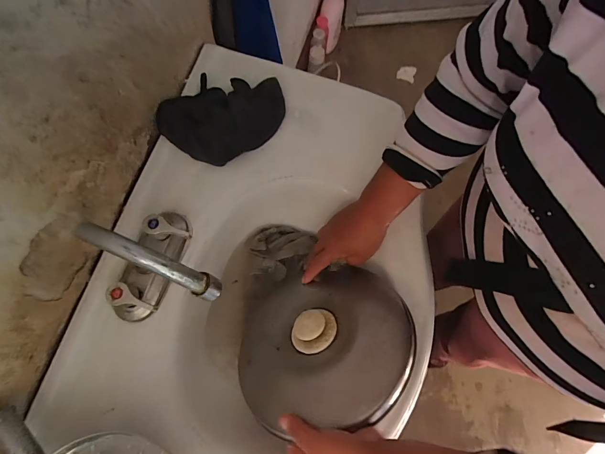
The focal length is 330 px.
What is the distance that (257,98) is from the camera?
534mm

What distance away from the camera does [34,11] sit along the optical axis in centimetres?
29.4

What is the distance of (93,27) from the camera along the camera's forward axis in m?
0.359

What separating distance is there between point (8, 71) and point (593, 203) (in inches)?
18.15

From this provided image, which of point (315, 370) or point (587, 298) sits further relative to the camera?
point (315, 370)

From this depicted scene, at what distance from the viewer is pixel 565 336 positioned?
10.61 inches

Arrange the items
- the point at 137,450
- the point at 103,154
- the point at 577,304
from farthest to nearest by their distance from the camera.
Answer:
the point at 103,154 > the point at 137,450 > the point at 577,304

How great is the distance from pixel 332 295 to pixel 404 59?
1.311 m

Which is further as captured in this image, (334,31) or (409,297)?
(334,31)

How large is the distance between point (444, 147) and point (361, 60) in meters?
1.210

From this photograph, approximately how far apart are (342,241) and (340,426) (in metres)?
0.234

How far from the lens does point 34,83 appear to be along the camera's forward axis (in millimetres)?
315

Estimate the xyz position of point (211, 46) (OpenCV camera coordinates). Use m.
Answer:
(-0.155, -0.310, 0.567)

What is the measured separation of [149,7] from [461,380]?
1.311 m

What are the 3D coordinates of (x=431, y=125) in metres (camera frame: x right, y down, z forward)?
(0.148, -0.116, 0.380)

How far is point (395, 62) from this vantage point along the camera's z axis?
56.36 inches

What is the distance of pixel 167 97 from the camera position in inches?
20.71

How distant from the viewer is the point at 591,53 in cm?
19.0

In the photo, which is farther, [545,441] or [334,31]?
[334,31]

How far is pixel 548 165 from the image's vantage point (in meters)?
0.217

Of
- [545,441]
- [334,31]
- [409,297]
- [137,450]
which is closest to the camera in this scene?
[137,450]

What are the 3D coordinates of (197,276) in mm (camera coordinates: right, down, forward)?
(-94, 44, 295)

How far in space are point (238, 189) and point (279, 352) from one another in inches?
10.10
